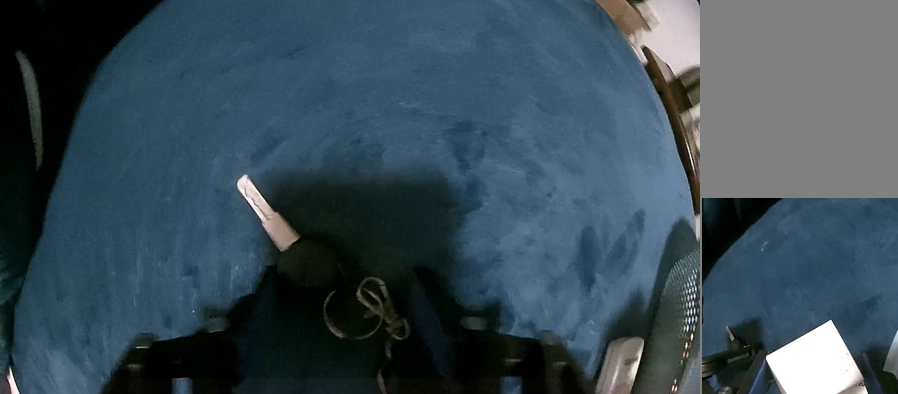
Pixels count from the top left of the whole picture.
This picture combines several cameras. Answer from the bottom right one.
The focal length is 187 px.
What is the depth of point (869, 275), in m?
0.251
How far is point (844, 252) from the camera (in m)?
0.286
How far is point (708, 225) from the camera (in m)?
0.363
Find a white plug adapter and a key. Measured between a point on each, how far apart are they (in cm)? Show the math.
White plug adapter: pixel (813, 363), depth ≈ 10.6 cm
Key: pixel (731, 338), depth ≈ 30.8 cm
Difference in the image plane ≈ 14.6 cm
Depth difference = 30.8 − 10.6 = 20.2 cm
Total distance = √(difference in the image plane² + depth difference²) = √(14.6² + 20.2²) = 24.9 cm
